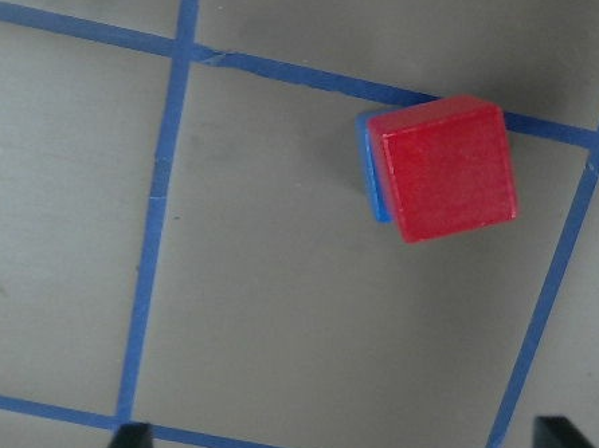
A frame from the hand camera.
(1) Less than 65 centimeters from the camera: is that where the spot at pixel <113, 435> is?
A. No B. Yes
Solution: B
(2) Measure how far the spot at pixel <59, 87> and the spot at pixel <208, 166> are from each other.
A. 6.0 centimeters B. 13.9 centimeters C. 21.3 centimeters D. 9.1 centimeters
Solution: D
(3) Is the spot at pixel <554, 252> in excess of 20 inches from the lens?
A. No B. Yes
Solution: A
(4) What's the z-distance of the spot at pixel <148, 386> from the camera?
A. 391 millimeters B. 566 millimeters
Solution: A
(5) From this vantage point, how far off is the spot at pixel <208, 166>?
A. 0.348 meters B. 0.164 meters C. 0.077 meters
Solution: A
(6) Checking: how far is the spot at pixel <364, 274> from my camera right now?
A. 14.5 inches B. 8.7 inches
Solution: A
